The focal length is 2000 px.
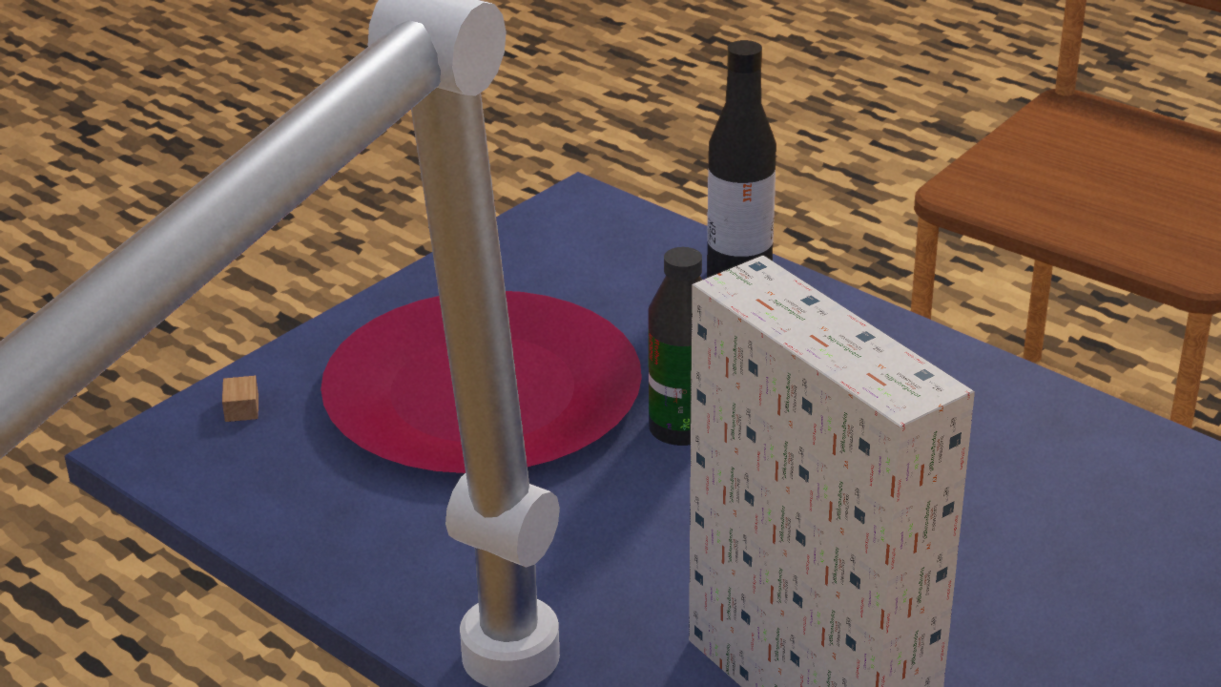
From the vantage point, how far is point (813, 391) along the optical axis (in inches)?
47.07

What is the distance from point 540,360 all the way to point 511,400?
457 millimetres

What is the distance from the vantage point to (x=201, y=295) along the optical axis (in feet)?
10.859

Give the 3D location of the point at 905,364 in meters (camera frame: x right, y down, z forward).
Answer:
(0.175, 0.012, 1.187)

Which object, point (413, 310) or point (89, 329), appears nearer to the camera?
point (89, 329)

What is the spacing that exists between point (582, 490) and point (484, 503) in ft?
0.893

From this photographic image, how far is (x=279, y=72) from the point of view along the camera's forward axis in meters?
4.000

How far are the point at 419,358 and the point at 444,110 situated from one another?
629mm

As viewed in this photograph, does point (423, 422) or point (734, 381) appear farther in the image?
point (423, 422)

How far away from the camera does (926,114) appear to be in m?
3.810

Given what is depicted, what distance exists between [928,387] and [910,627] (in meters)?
0.166

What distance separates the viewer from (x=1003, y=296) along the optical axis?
3270mm

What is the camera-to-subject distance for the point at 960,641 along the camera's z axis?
1429 millimetres

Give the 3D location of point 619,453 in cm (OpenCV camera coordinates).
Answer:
(0.7, 8.9, 162.1)

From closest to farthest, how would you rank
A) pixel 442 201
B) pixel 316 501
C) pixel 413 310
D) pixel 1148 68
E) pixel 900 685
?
pixel 442 201
pixel 900 685
pixel 316 501
pixel 413 310
pixel 1148 68

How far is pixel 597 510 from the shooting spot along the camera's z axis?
5.116 ft

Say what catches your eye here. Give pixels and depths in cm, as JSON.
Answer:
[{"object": "bottle", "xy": [741, 168], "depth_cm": 174.7}, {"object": "block", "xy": [240, 399], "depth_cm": 165.6}]

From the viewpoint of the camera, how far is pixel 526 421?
5.423 ft
